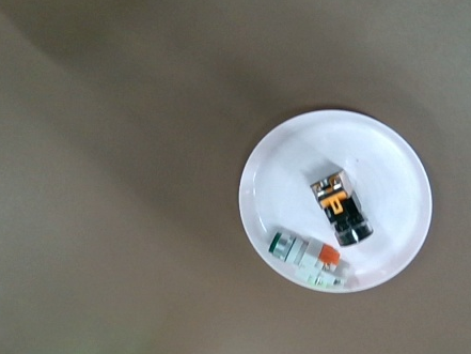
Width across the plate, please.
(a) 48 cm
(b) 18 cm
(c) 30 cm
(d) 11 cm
b
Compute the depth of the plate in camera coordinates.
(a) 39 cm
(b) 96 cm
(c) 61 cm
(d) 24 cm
a
